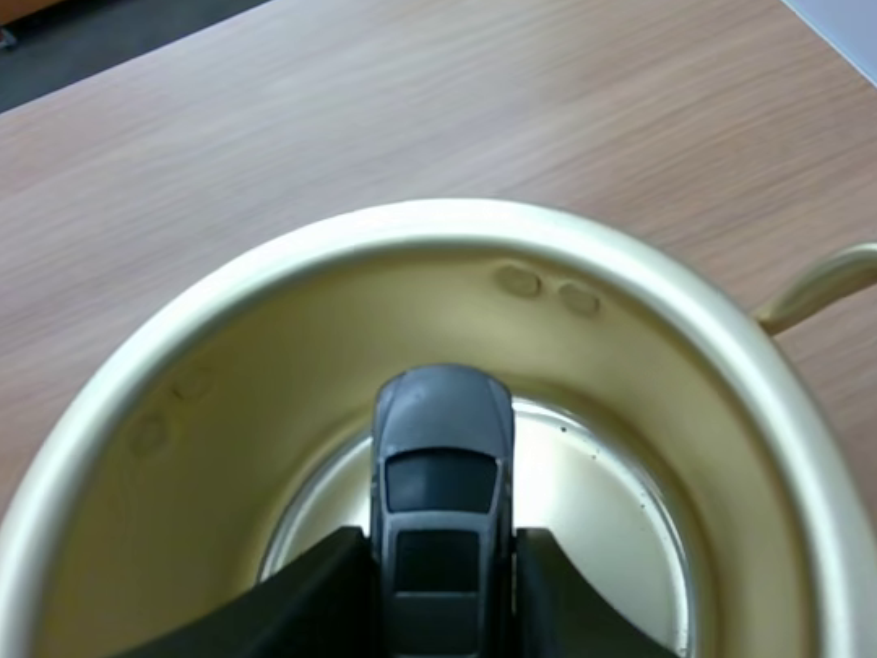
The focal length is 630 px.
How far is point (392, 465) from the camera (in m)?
0.106
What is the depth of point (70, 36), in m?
1.478
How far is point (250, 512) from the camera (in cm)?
16.1
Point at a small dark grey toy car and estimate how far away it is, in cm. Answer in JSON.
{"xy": [440, 546], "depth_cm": 10.2}
